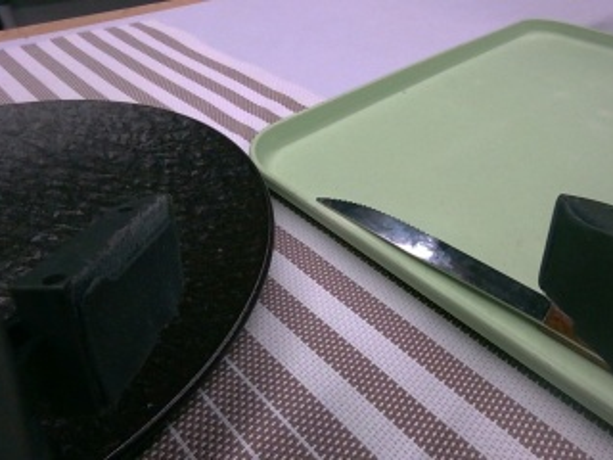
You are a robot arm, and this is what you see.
lens-to-knife seen at (424, 252) distance - 17 centimeters
depth at the spot at pixel (108, 73) - 31 centimeters
range to the spot at pixel (437, 202) - 20 centimeters
the black plate seen at (69, 183) camera range - 19 centimeters
the spot at pixel (181, 104) z-depth - 28 centimeters
the spot at pixel (372, 27) camera range - 41 centimeters
nearest pick (the spot at pixel (307, 253), the spot at pixel (587, 414)) - the spot at pixel (587, 414)
3D distance between the knife seen at (424, 252) and the spot at pixel (372, 27) - 32 centimeters
